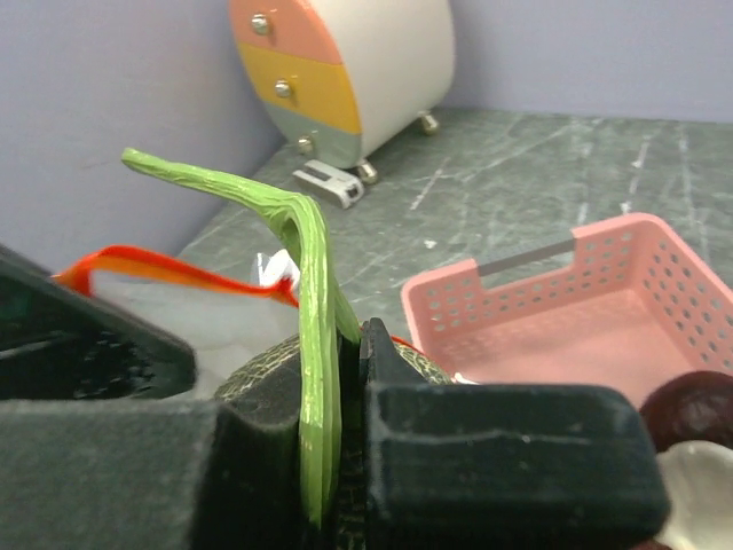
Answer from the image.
- Q: distance between pixel (458, 531) and pixel (622, 338) in mm? Leave out the unit.
= 400
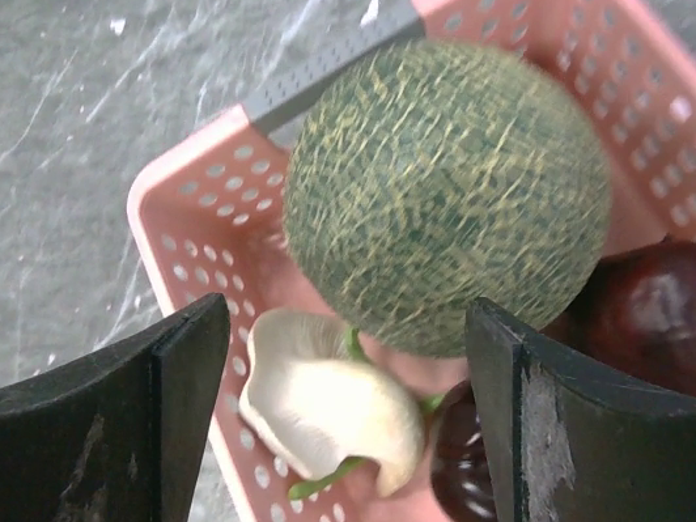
- Q: distance between pixel (648, 223) and pixel (573, 90) in mm? Leave out the unit.
= 72
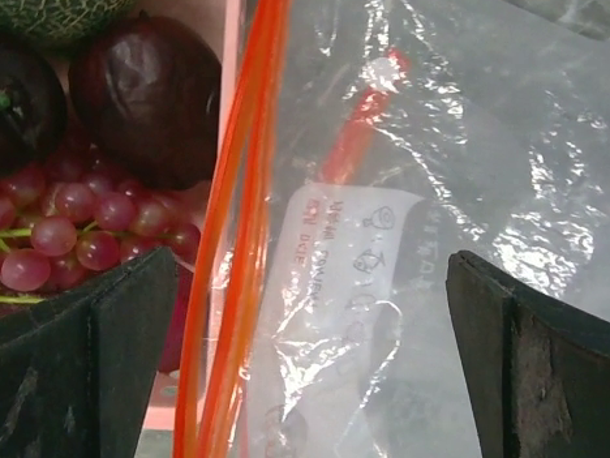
- Q: distance between pixel (42, 375) and pixel (68, 359) in mm? Leave out the unit.
= 8
